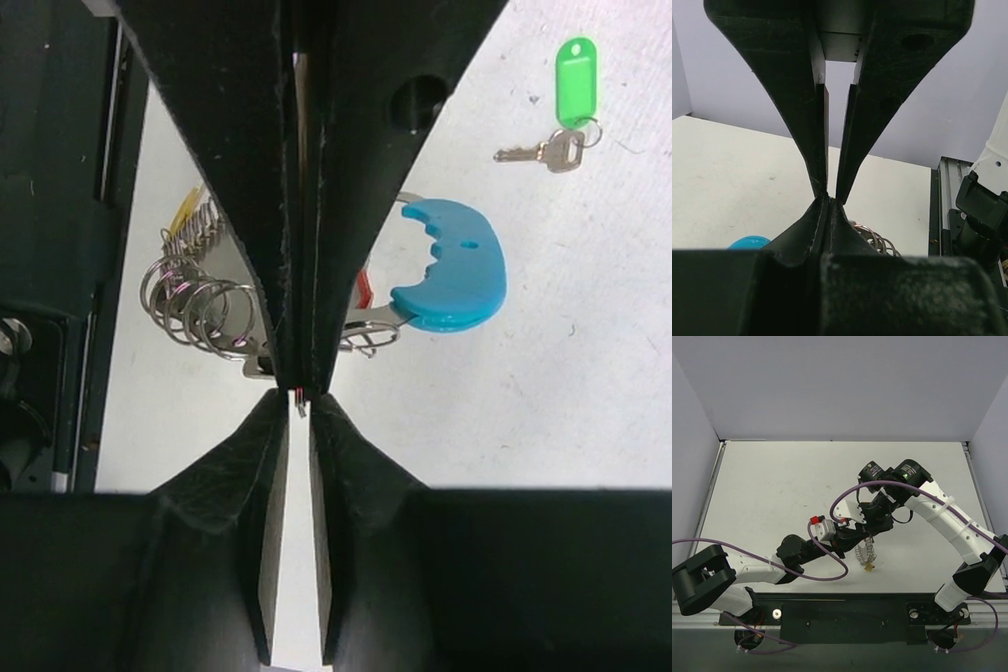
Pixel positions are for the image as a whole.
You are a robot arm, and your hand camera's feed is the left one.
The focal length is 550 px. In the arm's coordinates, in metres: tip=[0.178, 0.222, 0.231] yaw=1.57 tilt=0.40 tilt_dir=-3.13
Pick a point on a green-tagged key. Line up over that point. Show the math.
Green-tagged key: at (553, 149)
Where the gripper would land: (304, 203)
Offset right in the image ≈ 0.153 m
Offset up in the image ≈ 0.036 m
Image right, in the arm's axes = (cos(yaw), sin(yaw)) = (cos(1.57), sin(1.57)) = (0.001, 1.000)
Image up, in the arm's axes = (-sin(yaw), cos(yaw)) = (-1.000, 0.001)
Move = offset right × image right + offset up × image up = 0.153 × (0.001, 1.000) + 0.036 × (-1.000, 0.001) = (-0.036, 0.153) m
New position = tip + move = (0.178, 0.222) + (-0.036, 0.153) = (0.142, 0.375) m
Distance to move = √((-0.036)² + 0.153²) = 0.157 m
Lined up already (within 0.02 m)? 0.157 ≥ 0.02, so no
